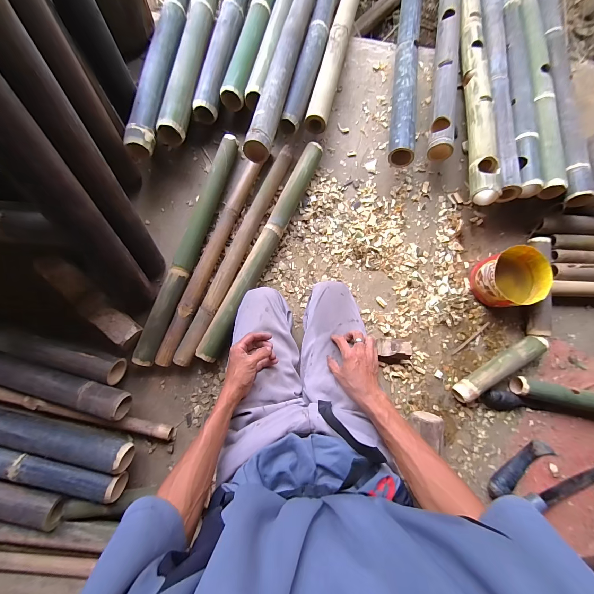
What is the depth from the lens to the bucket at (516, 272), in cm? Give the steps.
Edges: (469, 276), (553, 276)
Actual size parallel to the image plane: about 22.6 cm
Size in the image = 553 - 469 = 84 px
Focal length: about 270 px
Depth = focal length * actual size / size in the image = 270 * 22.6 / 84 = 72.6 cm
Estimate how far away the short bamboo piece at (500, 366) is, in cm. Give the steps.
Edges: (455, 398), (544, 337)
Actual size parallel to the image plane: about 28.3 cm
Size in the image = sqrt((544 - 455)^2 + (398 - 337)^2) = 108 px
Depth = focal length * actual size / size in the image = 270 * 28.3 / 108 = 70.8 cm
